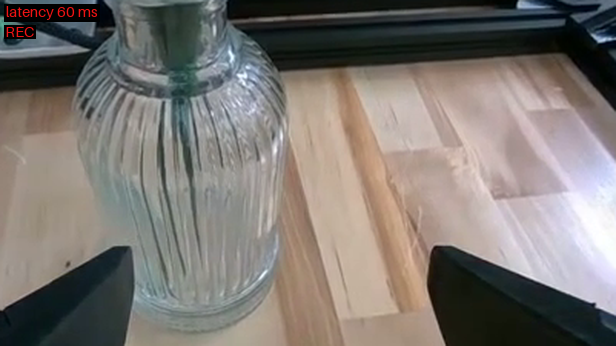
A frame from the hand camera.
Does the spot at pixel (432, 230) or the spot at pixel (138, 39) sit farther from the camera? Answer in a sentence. Of the spot at pixel (432, 230) and the spot at pixel (138, 39), the one with the larger depth is the spot at pixel (432, 230).
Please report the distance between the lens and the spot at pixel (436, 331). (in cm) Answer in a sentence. The spot at pixel (436, 331) appears at a camera distance of 19.6cm.
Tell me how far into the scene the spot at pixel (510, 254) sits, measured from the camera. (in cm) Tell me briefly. The spot at pixel (510, 254) sits 22.3cm from the camera.
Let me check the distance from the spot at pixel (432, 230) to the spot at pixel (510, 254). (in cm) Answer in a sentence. The direct distance between the spot at pixel (432, 230) and the spot at pixel (510, 254) works out to 3.4cm.
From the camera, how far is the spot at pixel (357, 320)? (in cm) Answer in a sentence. In this image, the depth of the spot at pixel (357, 320) is roughly 19.4cm.
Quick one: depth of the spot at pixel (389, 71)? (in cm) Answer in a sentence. The image puts the spot at pixel (389, 71) at a depth of 29.7cm.
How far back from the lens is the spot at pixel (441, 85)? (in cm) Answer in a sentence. The spot at pixel (441, 85) lies at roughly 29.4cm from the camera.
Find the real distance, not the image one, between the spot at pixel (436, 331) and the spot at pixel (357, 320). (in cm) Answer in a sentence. The straight-line distance between the spot at pixel (436, 331) and the spot at pixel (357, 320) is 3.1cm.
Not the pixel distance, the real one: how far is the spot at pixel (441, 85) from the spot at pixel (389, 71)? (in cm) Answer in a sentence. A straight line from the spot at pixel (441, 85) to the spot at pixel (389, 71) would be 3.0cm long.
